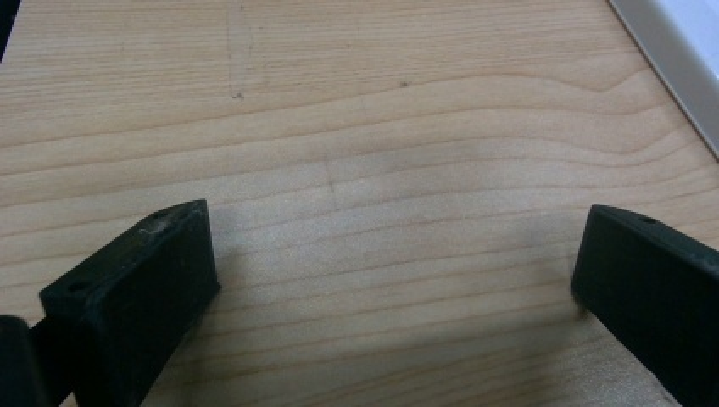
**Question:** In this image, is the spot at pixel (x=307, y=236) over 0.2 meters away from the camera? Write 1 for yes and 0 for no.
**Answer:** 0

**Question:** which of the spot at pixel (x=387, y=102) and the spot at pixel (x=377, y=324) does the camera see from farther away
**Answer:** spot at pixel (x=387, y=102)

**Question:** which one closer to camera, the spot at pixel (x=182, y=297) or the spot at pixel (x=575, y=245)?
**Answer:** spot at pixel (x=182, y=297)

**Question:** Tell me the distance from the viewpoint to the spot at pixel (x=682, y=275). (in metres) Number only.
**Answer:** 0.060

